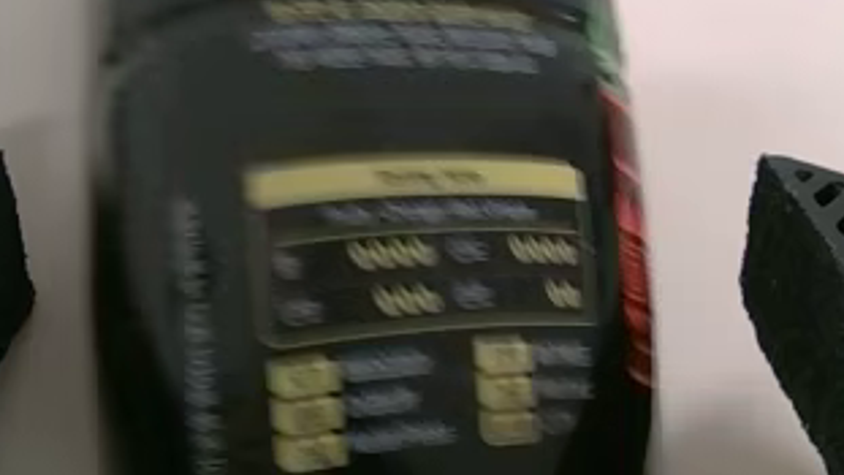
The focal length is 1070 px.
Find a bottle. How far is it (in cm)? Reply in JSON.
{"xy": [367, 107], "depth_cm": 10.5}
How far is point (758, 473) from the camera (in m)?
0.182
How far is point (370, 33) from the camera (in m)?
0.108
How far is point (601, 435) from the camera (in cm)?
10.6
